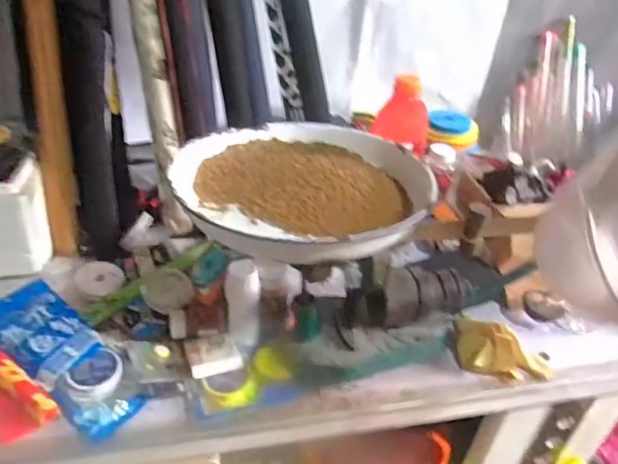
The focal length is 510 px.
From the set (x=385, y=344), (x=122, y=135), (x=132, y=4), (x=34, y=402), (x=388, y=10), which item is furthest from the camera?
(x=388, y=10)

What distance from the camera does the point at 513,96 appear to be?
1.201 metres

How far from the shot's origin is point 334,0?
1.009 metres

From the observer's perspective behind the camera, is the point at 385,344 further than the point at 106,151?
No

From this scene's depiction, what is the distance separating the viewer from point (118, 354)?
603 mm

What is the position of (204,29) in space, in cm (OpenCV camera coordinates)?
(-15.7, -30.5, 76.8)

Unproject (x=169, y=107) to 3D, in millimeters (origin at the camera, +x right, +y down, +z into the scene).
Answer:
(-201, -180, 736)

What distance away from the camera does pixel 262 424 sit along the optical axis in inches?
22.62

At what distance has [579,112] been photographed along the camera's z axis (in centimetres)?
118.0

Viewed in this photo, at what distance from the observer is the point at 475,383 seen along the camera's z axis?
66.1cm

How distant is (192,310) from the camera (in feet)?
2.125

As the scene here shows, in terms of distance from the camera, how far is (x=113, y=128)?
2.447 feet

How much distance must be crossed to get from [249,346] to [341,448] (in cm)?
26.0

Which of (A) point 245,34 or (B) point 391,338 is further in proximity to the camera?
(A) point 245,34

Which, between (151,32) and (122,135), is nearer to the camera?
(151,32)

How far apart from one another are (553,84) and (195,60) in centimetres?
84.6

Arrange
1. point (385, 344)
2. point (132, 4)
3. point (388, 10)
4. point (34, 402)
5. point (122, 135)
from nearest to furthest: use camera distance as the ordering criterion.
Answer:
point (34, 402), point (385, 344), point (132, 4), point (122, 135), point (388, 10)

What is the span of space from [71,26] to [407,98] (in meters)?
0.476

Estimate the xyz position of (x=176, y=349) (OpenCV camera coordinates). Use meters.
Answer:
(-0.166, 0.147, 0.639)

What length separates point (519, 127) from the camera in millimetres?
1211

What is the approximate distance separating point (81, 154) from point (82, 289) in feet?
0.648

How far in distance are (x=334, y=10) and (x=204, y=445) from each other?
0.832 m

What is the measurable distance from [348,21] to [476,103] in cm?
40.1
